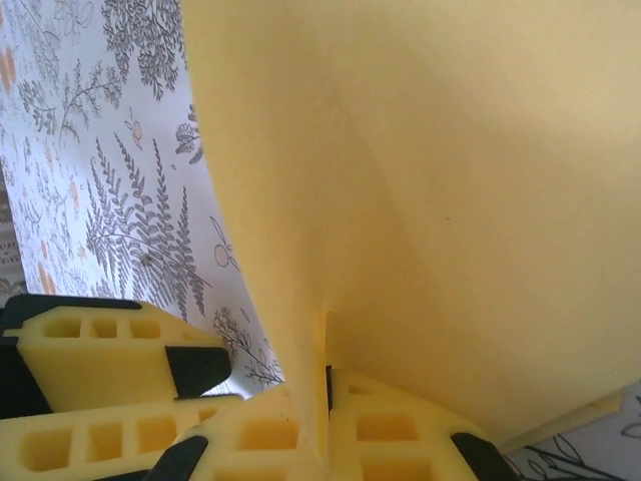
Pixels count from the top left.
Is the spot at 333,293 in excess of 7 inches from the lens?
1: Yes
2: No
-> 2: No
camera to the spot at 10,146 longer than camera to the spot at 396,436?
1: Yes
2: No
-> 1: Yes
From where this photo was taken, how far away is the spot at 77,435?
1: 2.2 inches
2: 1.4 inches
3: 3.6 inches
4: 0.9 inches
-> 3: 3.6 inches
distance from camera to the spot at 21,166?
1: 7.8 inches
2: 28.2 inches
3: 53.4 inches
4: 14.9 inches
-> 4: 14.9 inches
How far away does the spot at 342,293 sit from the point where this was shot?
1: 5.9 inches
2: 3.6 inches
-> 2: 3.6 inches
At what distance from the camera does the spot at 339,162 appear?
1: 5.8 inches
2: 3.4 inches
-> 2: 3.4 inches
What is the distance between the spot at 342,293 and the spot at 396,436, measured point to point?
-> 1.3 inches
